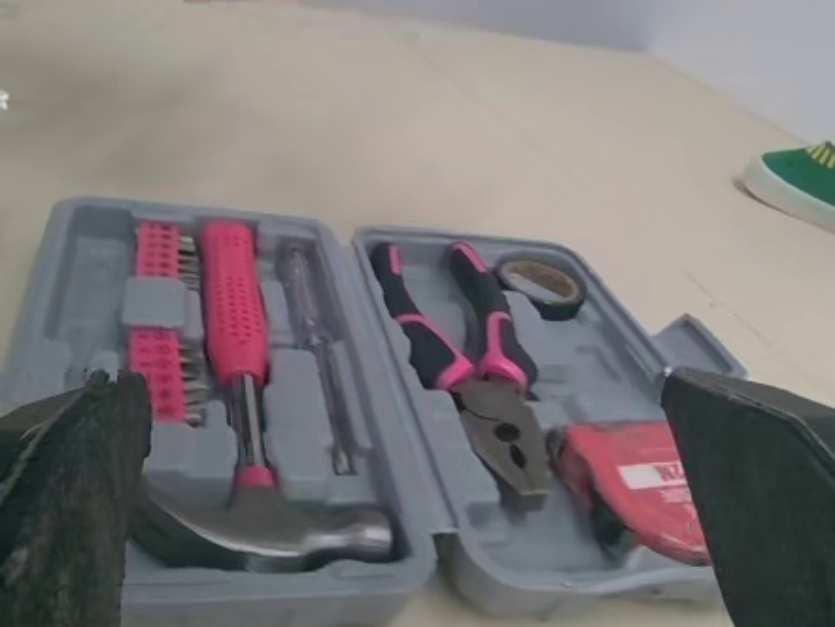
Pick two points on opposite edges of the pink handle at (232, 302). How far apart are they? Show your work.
True size ≈ 2.1 cm
Edges: (205, 304), (262, 300)
Size in the image = √((262 - 205)² + (304 - 300)²) = 57 px
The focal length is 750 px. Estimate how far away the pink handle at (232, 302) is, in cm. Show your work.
Distance = focal length · true size / size in the image = 750 · 2.1 / 57 = 27.6 cm
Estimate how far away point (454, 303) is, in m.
0.325
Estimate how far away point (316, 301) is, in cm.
29.7
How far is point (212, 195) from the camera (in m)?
0.380
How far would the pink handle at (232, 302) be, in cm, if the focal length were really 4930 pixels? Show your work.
Distance = focal length · true size / size in the image = 4930 · 2.1 / 57 = 181.6 cm
